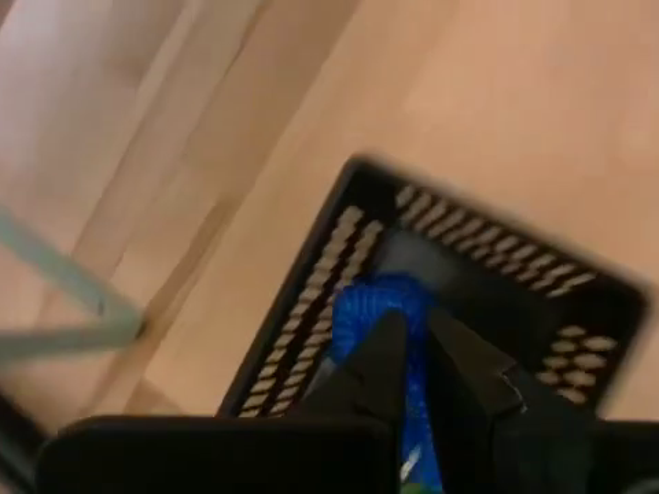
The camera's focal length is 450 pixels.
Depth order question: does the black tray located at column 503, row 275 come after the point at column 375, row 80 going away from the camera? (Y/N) N
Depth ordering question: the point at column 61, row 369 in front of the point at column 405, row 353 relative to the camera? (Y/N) N
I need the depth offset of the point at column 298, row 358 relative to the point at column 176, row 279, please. around -0.050 m
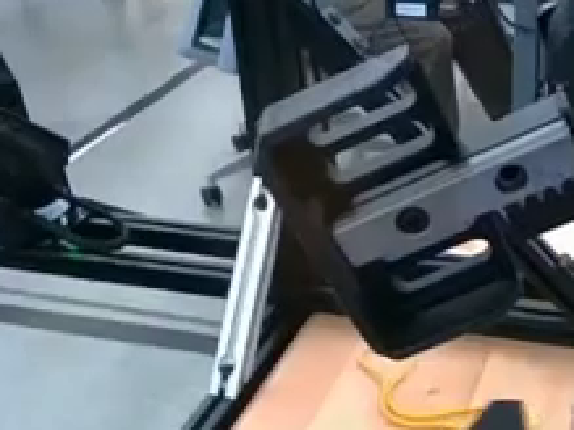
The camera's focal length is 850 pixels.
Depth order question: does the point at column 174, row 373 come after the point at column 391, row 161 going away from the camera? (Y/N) Y
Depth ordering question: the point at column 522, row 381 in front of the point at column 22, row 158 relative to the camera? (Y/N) Y
